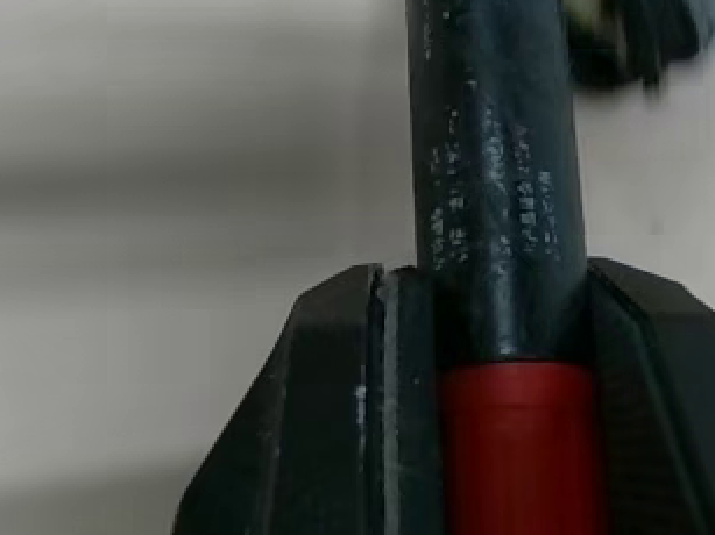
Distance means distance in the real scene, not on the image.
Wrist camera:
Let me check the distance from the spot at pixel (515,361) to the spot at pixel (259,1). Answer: about 6.1 cm
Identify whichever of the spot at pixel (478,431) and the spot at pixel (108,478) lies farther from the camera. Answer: the spot at pixel (108,478)
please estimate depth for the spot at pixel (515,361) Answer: about 8.5 cm
